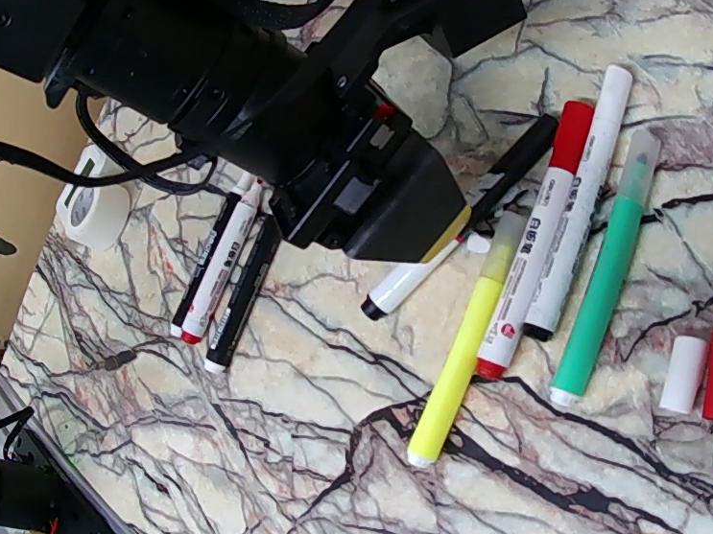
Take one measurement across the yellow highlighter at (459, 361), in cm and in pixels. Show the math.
Physical span ≈ 13.3 cm
Edges: (417, 467), (518, 216)
Apparent span = sqrt((518 - 417)^2 + (467 - 216)^2) = 271 px
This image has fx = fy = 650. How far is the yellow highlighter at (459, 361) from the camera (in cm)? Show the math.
Distance = focal length * physical span / apparent span = 650 * 13.3 / 271 = 31.9 cm
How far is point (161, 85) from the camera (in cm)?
22.4
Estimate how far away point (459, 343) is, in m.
0.305
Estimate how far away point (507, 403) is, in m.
0.291
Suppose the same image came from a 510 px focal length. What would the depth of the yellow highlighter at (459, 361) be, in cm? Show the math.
Distance = focal length * physical span / apparent span = 510 * 13.3 / 271 = 25.0 cm
